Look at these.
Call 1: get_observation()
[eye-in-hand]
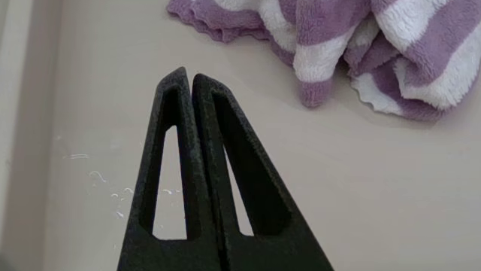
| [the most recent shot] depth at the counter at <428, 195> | 29 cm |
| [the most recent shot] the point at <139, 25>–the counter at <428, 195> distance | 21 cm |
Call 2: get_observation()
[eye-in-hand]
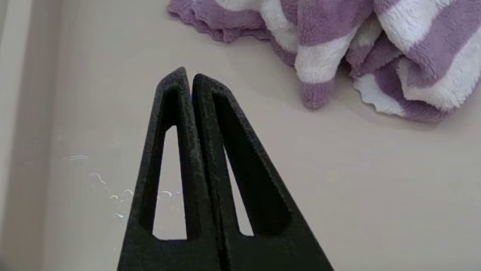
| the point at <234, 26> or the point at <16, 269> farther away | the point at <234, 26> |
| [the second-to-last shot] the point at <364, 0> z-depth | 28 cm |
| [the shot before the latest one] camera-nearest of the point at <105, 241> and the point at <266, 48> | the point at <105, 241> |
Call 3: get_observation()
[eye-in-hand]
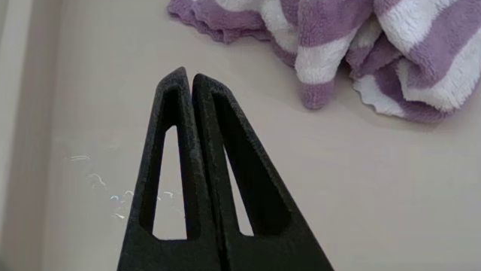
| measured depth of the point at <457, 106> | 30 cm |
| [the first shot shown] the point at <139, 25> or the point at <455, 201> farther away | the point at <139, 25> |
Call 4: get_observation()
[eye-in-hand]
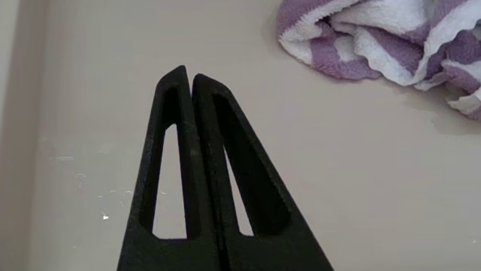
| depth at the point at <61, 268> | 25 cm |
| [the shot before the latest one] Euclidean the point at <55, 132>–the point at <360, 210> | 18 cm |
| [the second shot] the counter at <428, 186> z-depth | 29 cm |
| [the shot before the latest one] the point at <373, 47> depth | 31 cm |
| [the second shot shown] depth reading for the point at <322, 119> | 31 cm |
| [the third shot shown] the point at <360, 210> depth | 28 cm |
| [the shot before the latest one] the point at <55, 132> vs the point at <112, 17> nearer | the point at <55, 132> |
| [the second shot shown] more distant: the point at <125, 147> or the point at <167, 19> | the point at <167, 19> |
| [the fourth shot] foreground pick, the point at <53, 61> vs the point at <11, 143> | the point at <11, 143> |
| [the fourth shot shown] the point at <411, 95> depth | 33 cm |
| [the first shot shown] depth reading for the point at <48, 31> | 30 cm |
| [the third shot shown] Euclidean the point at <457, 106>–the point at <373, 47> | 6 cm |
